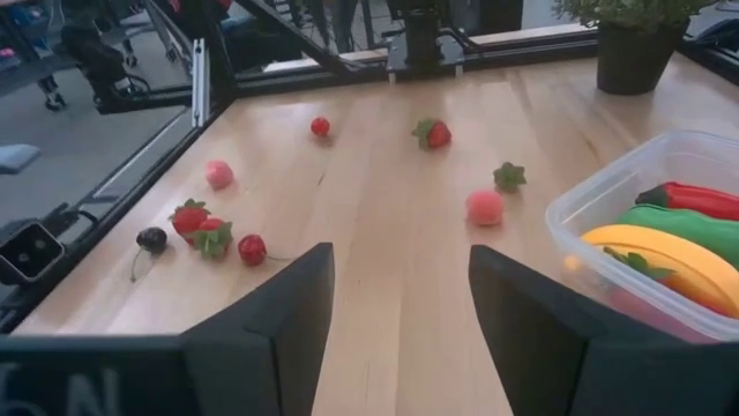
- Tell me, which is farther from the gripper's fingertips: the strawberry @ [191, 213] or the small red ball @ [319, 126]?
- the small red ball
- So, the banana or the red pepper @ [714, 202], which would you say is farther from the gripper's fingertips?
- the red pepper
